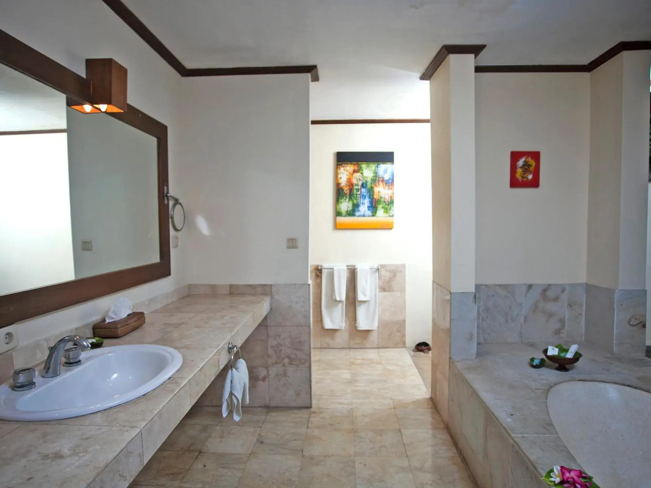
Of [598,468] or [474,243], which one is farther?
[474,243]

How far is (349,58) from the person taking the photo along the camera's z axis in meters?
2.49

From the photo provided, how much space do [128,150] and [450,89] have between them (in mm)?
1942

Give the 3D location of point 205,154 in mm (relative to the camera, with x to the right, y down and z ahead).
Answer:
(-880, -655, 2710)

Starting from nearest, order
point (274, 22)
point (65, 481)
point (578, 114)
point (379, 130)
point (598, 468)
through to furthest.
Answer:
1. point (65, 481)
2. point (598, 468)
3. point (274, 22)
4. point (578, 114)
5. point (379, 130)

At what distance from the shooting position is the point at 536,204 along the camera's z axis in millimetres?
2686

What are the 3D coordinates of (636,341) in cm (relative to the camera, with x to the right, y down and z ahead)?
(200, 63, 240)

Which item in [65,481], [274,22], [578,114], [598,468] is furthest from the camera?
[578,114]

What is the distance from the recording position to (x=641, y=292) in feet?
7.79

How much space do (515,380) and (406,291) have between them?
80.4 inches

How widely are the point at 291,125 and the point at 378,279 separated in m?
2.02

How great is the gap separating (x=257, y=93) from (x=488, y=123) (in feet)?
5.47

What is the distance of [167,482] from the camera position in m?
1.95

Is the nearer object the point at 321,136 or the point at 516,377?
the point at 516,377

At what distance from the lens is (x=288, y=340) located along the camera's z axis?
2.72 metres

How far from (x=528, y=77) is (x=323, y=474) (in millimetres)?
2906

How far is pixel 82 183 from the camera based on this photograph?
5.38 feet

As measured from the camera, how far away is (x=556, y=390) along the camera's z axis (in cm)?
193

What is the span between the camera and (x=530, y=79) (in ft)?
8.70

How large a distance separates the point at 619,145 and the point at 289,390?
276cm

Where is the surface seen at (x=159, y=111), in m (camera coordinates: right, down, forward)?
(-1.07, -0.85, 2.39)

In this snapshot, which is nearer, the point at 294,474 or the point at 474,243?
the point at 294,474

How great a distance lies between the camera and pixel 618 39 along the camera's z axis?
2.27m
